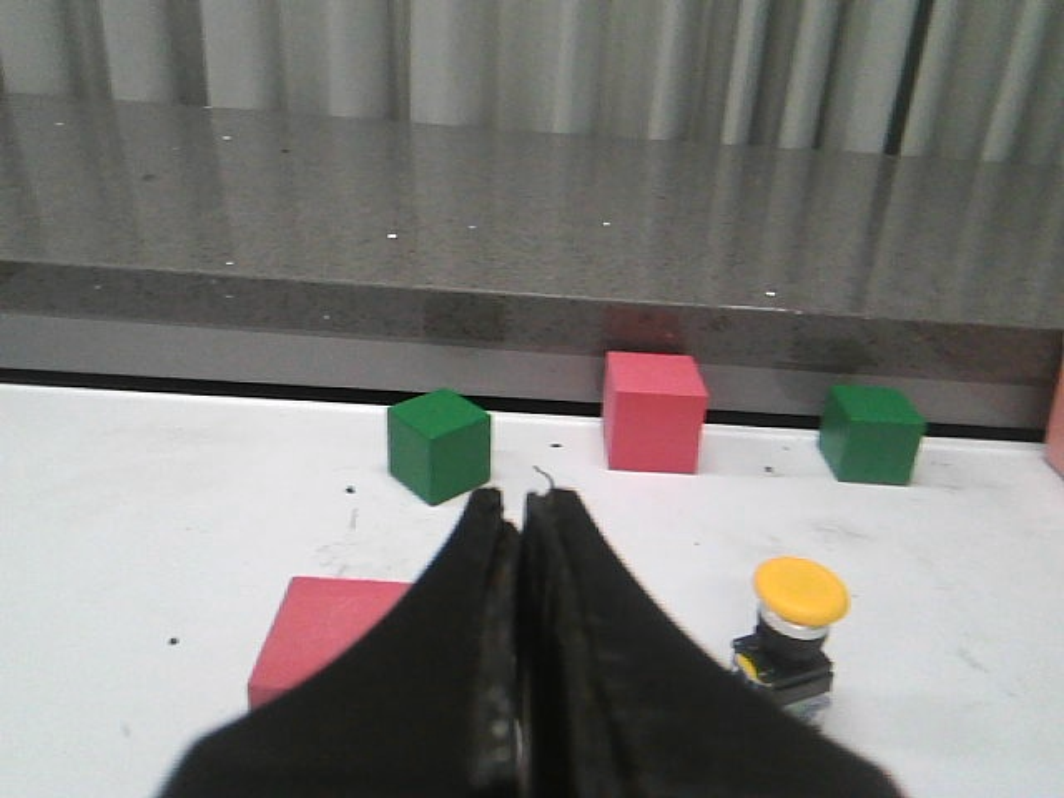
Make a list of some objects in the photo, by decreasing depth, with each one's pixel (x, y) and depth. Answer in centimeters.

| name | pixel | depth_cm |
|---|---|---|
| green block | [868, 434] | 53.3 |
| red block | [655, 406] | 52.0 |
| green block | [439, 441] | 47.8 |
| bottle with yellow cap | [783, 659] | 34.2 |
| red block | [316, 619] | 32.5 |

